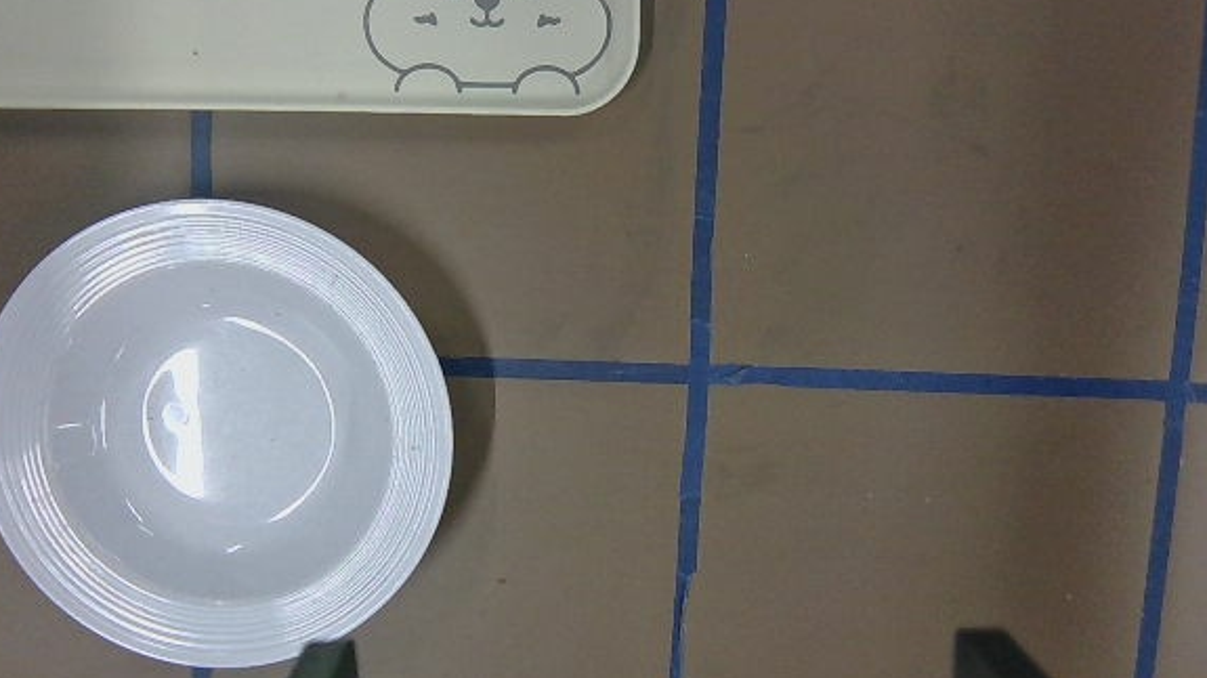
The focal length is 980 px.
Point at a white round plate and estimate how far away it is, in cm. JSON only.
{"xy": [210, 425], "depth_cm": 47.9}
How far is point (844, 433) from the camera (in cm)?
48.6
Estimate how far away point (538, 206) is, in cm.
47.2
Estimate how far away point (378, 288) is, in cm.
44.4
